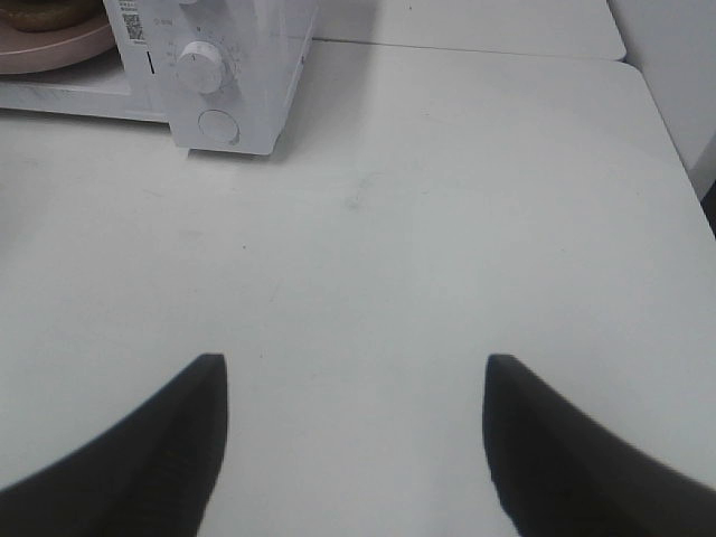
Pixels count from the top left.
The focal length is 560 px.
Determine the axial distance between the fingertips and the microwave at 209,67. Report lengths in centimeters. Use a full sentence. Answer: The approach depth from the fingertips to the microwave at 209,67 is about 36.3 centimeters.
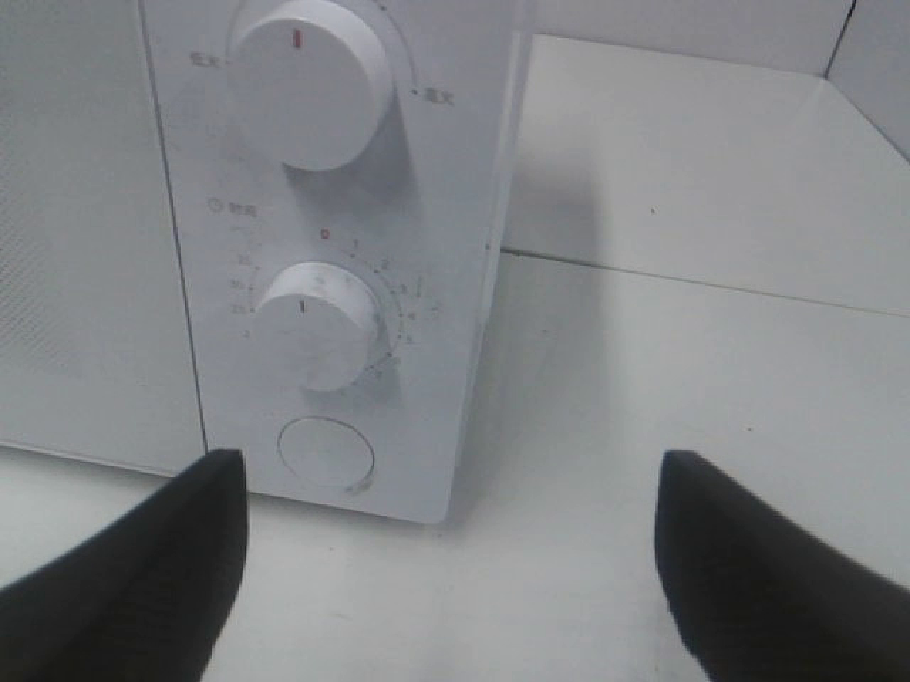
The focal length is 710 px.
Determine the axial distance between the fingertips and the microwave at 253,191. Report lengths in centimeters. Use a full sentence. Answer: The approach depth from the fingertips to the microwave at 253,191 is about 10.6 centimeters.
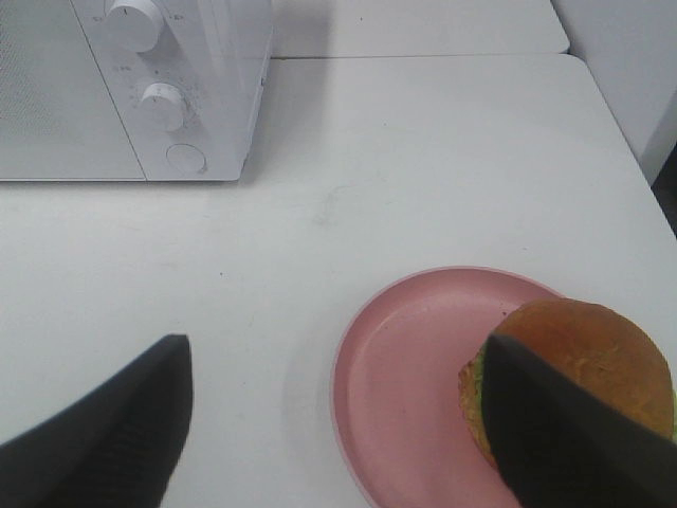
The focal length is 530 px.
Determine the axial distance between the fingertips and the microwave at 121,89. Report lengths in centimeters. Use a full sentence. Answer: The approach depth from the fingertips to the microwave at 121,89 is about 35.8 centimeters.
